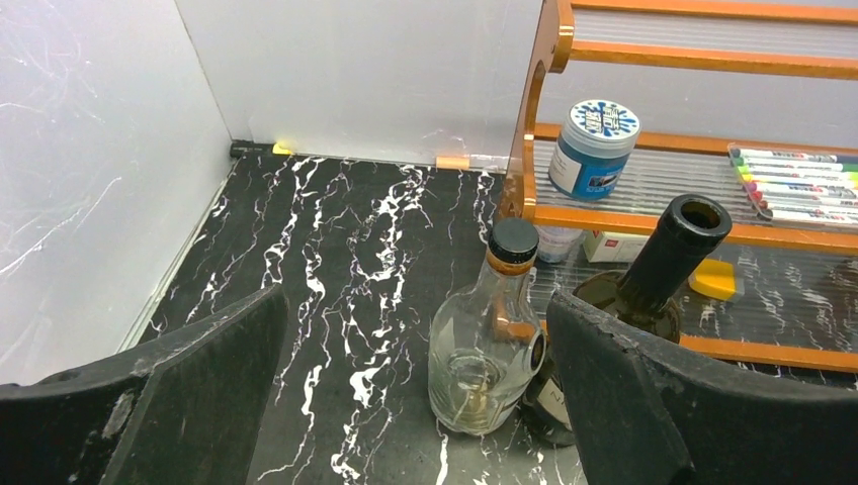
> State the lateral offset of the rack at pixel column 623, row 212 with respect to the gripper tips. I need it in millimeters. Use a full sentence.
The side offset from the fingertips to the rack at pixel column 623, row 212 works out to 190 millimeters right.
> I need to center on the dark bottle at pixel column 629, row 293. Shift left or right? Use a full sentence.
The lateral correction needed for the dark bottle at pixel column 629, row 293 is to the right.
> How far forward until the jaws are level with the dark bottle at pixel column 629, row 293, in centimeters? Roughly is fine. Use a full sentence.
In the gripper's forward direction, the gap from the tips to the dark bottle at pixel column 629, row 293 measures 6 centimeters.
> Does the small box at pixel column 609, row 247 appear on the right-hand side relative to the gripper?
yep
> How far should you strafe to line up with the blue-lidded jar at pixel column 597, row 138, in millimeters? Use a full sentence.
Taken left-right from the claw, the blue-lidded jar at pixel column 597, row 138 is located 148 millimeters right.
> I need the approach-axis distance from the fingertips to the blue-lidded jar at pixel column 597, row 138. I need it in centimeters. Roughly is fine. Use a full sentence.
Only counting the approach direction, the blue-lidded jar at pixel column 597, row 138 is forward of the fingertip plane by 22 centimeters.
